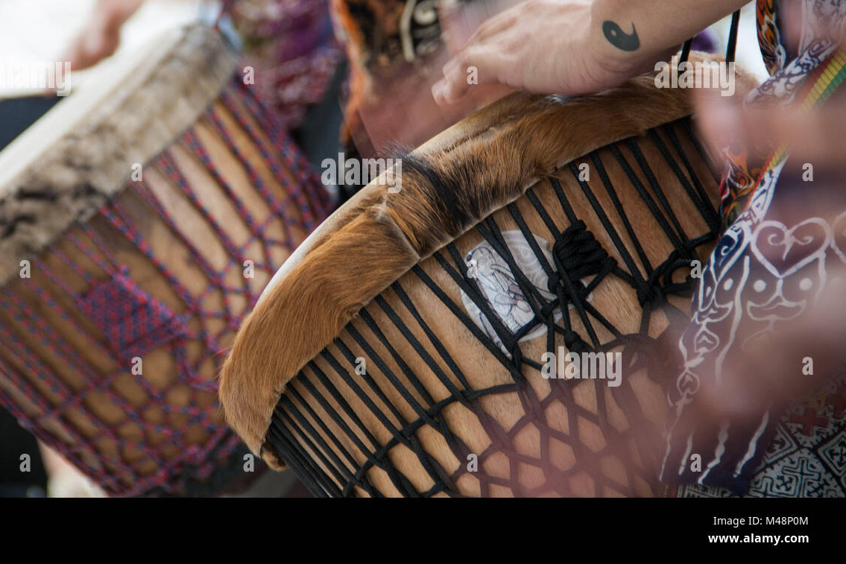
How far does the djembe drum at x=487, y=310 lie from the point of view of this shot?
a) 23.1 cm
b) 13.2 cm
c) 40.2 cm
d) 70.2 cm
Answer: d
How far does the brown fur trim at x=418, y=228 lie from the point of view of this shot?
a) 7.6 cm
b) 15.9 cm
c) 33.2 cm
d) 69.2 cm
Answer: d
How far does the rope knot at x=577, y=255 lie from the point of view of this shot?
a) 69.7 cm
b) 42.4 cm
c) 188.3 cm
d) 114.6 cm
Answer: a
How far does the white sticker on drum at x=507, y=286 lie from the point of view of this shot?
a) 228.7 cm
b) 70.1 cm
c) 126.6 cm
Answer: b
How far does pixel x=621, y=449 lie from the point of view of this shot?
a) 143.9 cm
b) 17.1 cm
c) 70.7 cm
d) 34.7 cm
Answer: c
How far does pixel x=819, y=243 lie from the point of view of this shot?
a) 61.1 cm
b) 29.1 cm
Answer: a
